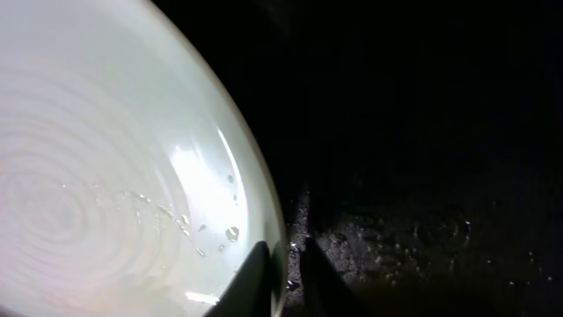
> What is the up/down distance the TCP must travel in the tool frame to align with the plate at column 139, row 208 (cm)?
up: 1.1 centimetres
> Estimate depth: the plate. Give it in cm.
10.4 centimetres
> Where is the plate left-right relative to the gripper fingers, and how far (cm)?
left: 5.1 centimetres
